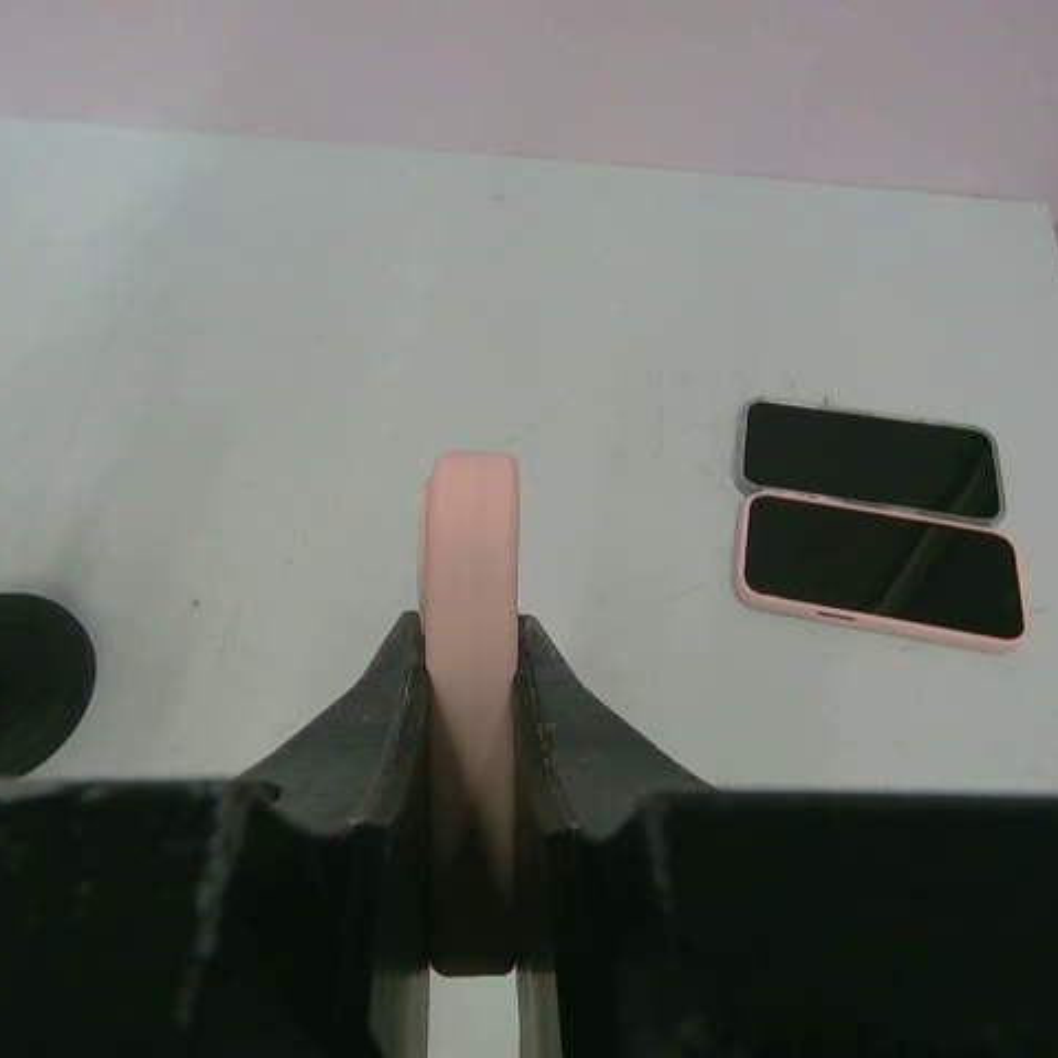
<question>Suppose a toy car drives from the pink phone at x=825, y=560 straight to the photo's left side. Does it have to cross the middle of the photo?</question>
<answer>yes</answer>
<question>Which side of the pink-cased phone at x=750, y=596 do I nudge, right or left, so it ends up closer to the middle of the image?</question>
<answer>right</answer>
